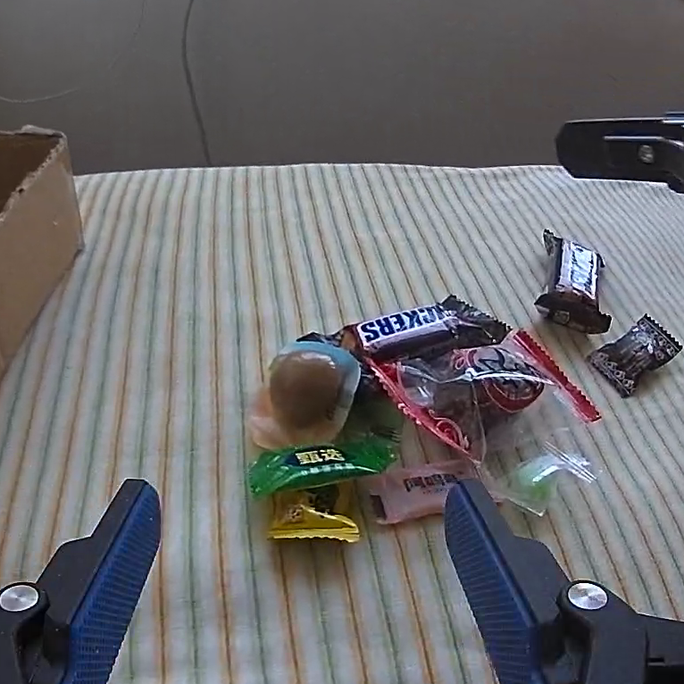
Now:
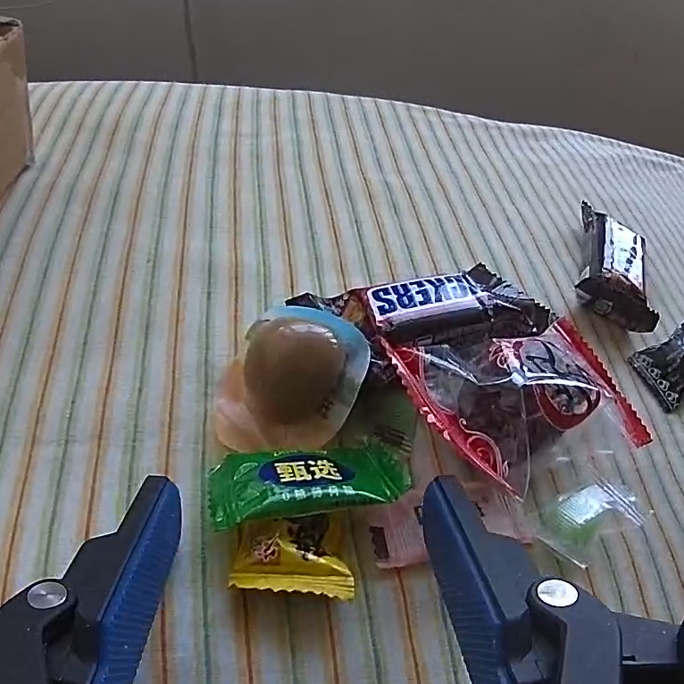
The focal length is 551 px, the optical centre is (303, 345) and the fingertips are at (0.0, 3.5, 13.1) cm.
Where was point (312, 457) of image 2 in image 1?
[323, 448]
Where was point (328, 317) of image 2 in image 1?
[328, 347]
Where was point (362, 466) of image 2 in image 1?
[361, 452]
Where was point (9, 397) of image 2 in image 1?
[92, 427]
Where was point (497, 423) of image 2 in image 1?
[460, 411]
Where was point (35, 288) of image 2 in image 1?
[102, 346]
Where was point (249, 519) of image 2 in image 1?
[279, 490]
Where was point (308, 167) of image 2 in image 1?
[309, 232]
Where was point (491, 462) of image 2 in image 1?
[455, 438]
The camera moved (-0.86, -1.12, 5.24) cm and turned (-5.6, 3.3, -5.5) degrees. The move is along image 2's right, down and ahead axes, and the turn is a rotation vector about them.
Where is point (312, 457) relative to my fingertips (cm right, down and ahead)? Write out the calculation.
Match in image 1: (323, 448)
Lens distortion: small
Corrected for the turn = (323, 448) rotated by (5.6, -3.3, 5.5) degrees = (284, 393)
Parallax in y = 393 − 457 = -64 px
Pixels from centre = 393 − 345 = 48 px
Depth = (focal length × move down − pixels from centre × move ahead) / parallax = (551 × (-1.12) − 48 × 5.24) / (-64) = (-617.12 − 251.52) / (-64) = -868.64 / (-64) = 13.6 cm
Right of the camera = (x − centre x) × depth / focal length = (312 − 303) × 13.6 / 551 = 0.2 cm
Down from the camera = (y − centre y) × depth / focal length = (457 − 345) × 13.6 / 551 = 2.8 cm
From the fingertips = (right, down, depth) − fingertips = (0.2, 2.8, 13.6) − (0.0, 3.5, 13.1) = (0.2, -0.7, 0.5) cm
Between the fingers? maybe
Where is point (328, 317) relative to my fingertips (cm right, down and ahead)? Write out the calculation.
Match in image 1: (328, 347)
Lens distortion: small
Corrected for the turn = (328, 347) rotated by (5.6, -3.3, 5.5) degrees = (299, 294)
Parallax in x = 299 − 328 = -29 px
Pixels from centre = 299 − 303 = -4 px
Depth = (focal length × move right − pixels from centre × move ahead) / parallax = (551 × (-0.86) − (-4) × 5.24) / (-29) = (-473.86 − (-20.96)) / (-29) = -452.9 / (-29) = 15.6 cm
Right of the camera = (x − centre x) × depth / focal length = (328 − 303) × 15.6 / 551 = 0.7 cm
Down from the camera = (y − centre y) × depth / focal length = (317 − 345) × 15.6 / 551 = -0.8 cm
From the fingertips = (right, down, depth) − fingertips = (0.7, -0.8, 15.6) − (0.0, 3.5, 13.1) = (0.7, -4.3, 2.5) cm
Between the fingers? no
